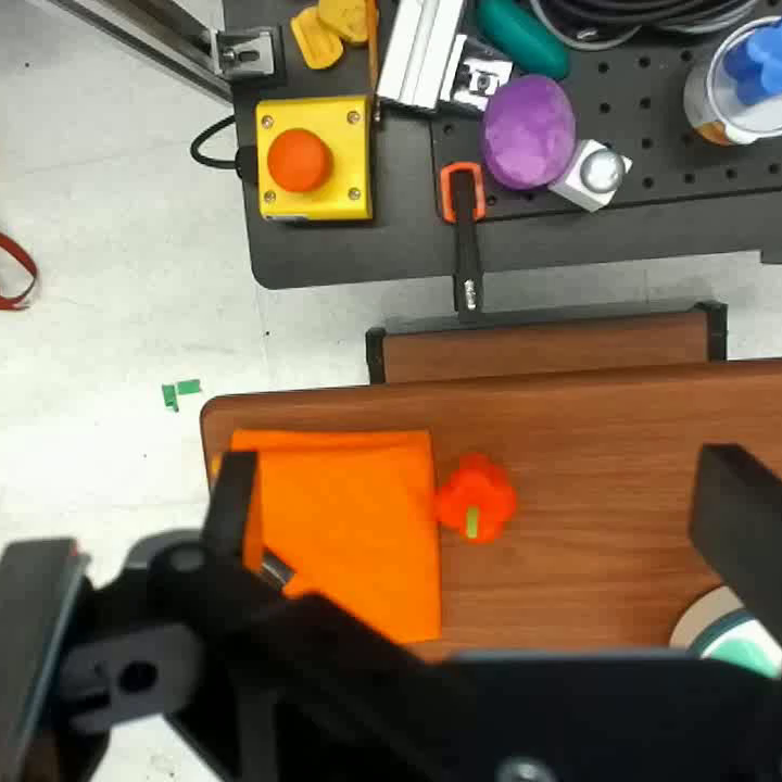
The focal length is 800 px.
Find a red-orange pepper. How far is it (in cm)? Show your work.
Pixel: (475, 501)
Opposite edges: (448, 480), (507, 519)
Size in the image = √((507 − 448)² + (519 − 480)²) = 71 px
Real size ≈ 4.5 cm
Depth = focal length × real size ÷ size in the image = 800 × 4.5 ÷ 71 = 50.7 cm
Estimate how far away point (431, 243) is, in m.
0.582
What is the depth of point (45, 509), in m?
1.570
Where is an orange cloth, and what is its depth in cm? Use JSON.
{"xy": [344, 490], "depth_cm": 56.4}
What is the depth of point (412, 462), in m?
0.551
